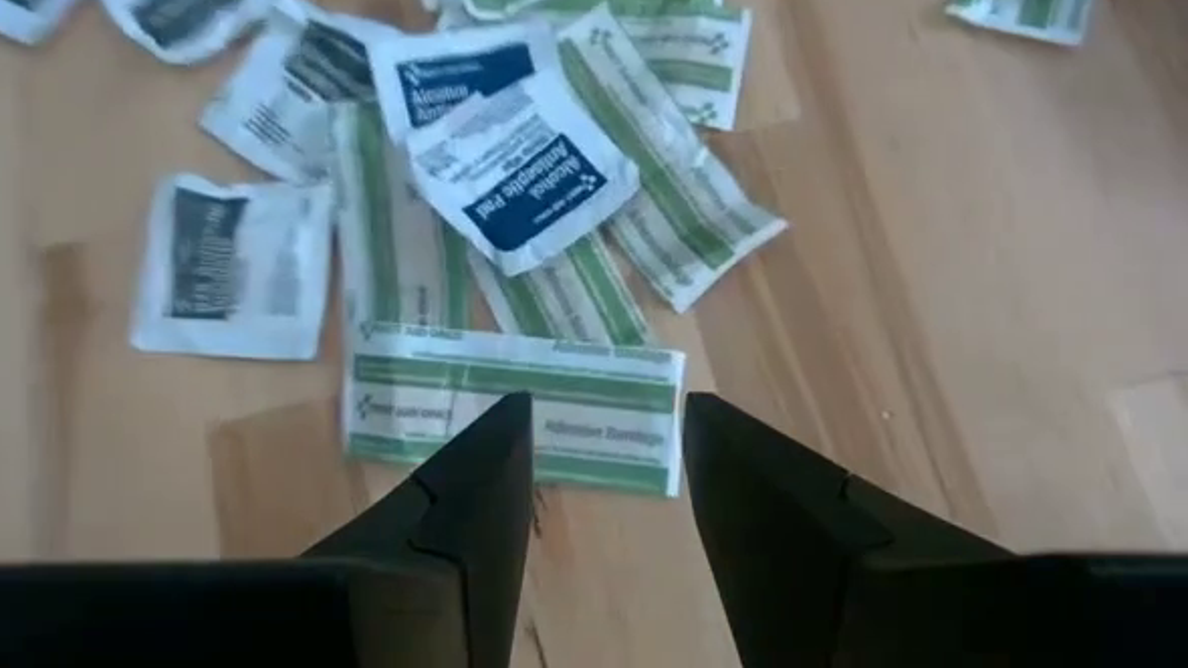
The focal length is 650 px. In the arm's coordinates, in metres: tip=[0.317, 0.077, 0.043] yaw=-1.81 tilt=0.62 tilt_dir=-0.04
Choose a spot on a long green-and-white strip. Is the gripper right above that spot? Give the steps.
Long green-and-white strip: pixel (600, 422)
Going straight down, the gripper lands at: (629, 432)
Gap right in the image ~ -0.008 m
Gap up in the image ~ 0.002 m
Image right, in the arm's axes = (cos(yaw), sin(yaw)) = (cos(-1.81), sin(-1.81)) = (-0.237, -0.972)
Image up, in the arm's axes = (-sin(yaw), cos(yaw)) = (0.972, -0.237)
Move = gap right * image right + gap up * image up = -0.008 * (-0.237, -0.972) + 0.002 * (0.972, -0.237) = (0.004, 0.007) m
Goal = tip + move = (0.317, 0.077) + (0.004, 0.007) = (0.321, 0.084) m
Distance to move = sqrt(0.004**2 + 0.007**2) = 0.008 m
Lined up (within 0.02 m)? 0.008 < 0.02, so yes
